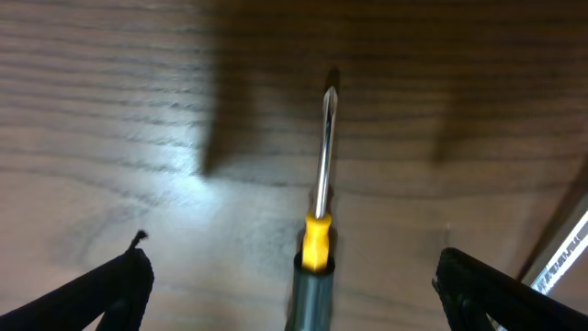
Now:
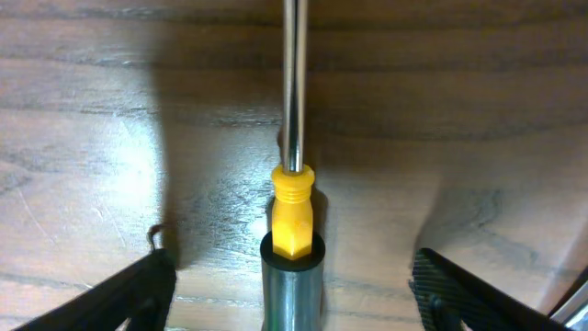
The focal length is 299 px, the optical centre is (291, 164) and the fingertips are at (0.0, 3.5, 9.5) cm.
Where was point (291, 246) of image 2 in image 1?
[314, 262]
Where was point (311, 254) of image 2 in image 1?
[327, 268]
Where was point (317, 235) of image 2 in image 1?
[331, 257]
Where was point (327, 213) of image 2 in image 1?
[338, 246]
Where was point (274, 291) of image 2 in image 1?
[301, 291]
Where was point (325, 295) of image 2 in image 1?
[333, 302]
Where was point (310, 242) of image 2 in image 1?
[326, 260]
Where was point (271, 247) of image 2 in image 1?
[301, 262]
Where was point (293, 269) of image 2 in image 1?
[315, 277]
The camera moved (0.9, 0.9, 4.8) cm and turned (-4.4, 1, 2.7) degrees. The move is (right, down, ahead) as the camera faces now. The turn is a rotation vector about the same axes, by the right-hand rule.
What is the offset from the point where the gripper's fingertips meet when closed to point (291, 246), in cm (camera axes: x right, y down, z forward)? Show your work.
In image 1: (314, 262)
Lens distortion: small
Corrected for the turn = (314, 262) rotated by (4.4, -1, -2.7) degrees = (312, 236)
Shift in x = 312 - 291 = 21 px
Pixels from centre = 312 - 291 = 21 px
Depth = (focal length * move right - pixels from centre * move ahead) / shift = (299 * 0.9 - 21 * 4.8) / 21 = (269.1 - 100.8) / 21 = 168.3 / 21 = 8.0 cm
Right of the camera = (x - centre x) * depth / focal length = (291 - 291) * 8.0 / 299 = 0.0 cm
Down from the camera = (y - centre y) * depth / focal length = (246 - 164) * 8.0 / 299 = 2.2 cm
From the fingertips = (right, down, depth) - fingertips = (0.0, 2.2, 8.0) - (0.0, 3.5, 9.5) = (0.0, -1.3, -1.5) cm
If I closed now, would that point be between the fingertips? maybe
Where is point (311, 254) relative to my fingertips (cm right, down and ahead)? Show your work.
In image 1: (327, 268)
Lens distortion: small
Corrected for the turn = (327, 268) rotated by (4.4, -1, -2.7) degrees = (325, 241)
Shift in x = 325 - 311 = 14 px
Pixels from centre = 325 - 291 = 34 px
Depth = (focal length * move right - pixels from centre * move ahead) / shift = (299 * 0.9 - 34 * 4.8) / 14 = (269.1 - 163.2) / 14 = 105.9 / 14 = 7.6 cm
Right of the camera = (x - centre x) * depth / focal length = (311 - 291) * 7.6 / 299 = 0.5 cm
Down from the camera = (y - centre y) * depth / focal length = (254 - 164) * 7.6 / 299 = 2.3 cm
From the fingertips = (right, down, depth) - fingertips = (0.5, 2.3, 7.6) - (0.0, 3.5, 9.5) = (0.5, -1.2, -1.9) cm
If I closed now, would that point be between the fingertips? no
